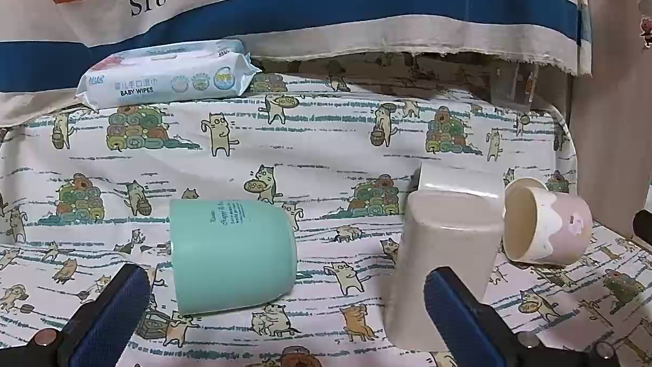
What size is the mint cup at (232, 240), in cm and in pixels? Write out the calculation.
Real size ≈ 8.1 cm
Opposite edges: (230, 200), (237, 308)
Size in the image = √((237 - 230)² + (308 - 200)²) = 108 px
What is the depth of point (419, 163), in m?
0.413
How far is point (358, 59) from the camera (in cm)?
51.8
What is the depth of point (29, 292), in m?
0.234
